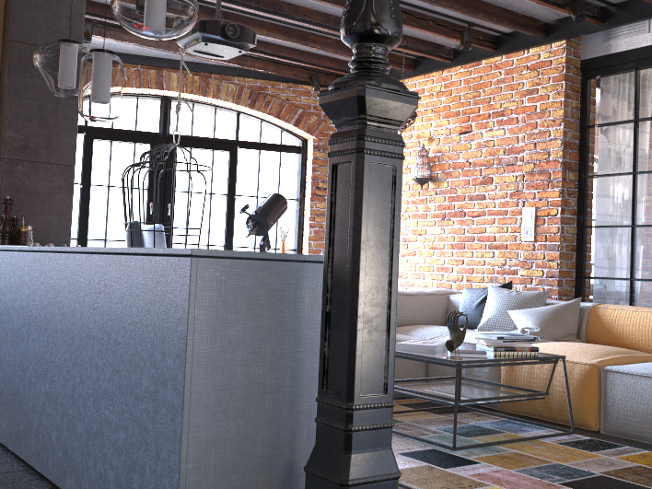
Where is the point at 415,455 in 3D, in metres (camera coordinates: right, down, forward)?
(0.39, 0.91, 3.55)

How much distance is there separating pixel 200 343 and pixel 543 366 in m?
2.86

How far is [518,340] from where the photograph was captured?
13.2ft

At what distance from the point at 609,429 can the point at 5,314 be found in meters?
2.98

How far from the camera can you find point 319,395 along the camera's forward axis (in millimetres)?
2115

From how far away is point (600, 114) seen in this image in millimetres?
5889

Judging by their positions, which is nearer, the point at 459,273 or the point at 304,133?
the point at 459,273

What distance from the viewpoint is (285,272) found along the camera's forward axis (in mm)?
2289

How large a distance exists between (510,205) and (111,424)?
14.5 ft

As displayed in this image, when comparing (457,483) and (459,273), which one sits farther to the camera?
(459,273)

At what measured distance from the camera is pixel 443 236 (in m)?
6.95

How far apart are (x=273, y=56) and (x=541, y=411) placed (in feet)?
13.1

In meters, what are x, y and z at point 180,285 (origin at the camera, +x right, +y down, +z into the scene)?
(-0.38, 0.11, 2.18)

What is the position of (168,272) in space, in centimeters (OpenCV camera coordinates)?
(-42, 7, 224)

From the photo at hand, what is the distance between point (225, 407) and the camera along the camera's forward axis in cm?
219

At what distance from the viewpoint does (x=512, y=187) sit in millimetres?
6310

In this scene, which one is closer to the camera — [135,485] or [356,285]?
[356,285]

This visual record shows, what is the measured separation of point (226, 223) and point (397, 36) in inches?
249

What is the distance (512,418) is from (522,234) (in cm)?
211

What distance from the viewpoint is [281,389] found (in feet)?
7.49

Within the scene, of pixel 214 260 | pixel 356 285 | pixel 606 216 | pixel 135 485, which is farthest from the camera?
pixel 606 216

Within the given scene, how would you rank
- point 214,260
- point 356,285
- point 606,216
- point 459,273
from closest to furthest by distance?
point 356,285 → point 214,260 → point 606,216 → point 459,273

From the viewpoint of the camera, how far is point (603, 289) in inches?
228
